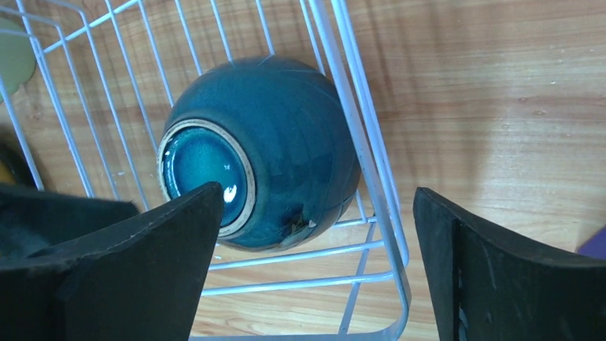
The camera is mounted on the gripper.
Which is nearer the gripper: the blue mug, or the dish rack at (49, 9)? blue mug
